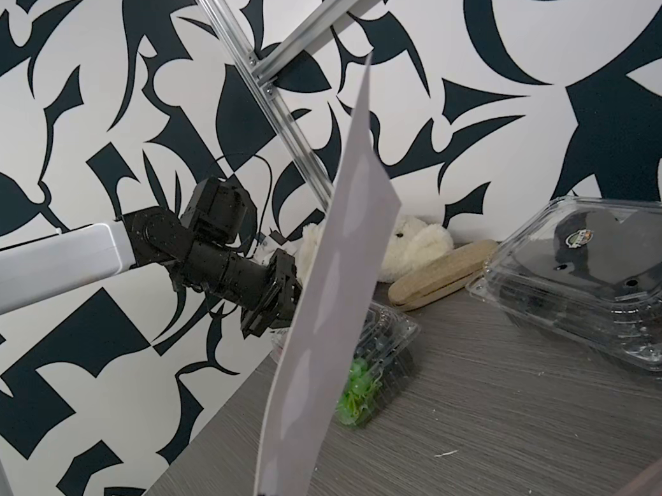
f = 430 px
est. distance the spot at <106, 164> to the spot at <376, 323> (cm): 51.5
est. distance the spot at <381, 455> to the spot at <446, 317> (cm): 21.2
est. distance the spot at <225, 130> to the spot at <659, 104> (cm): 62.9
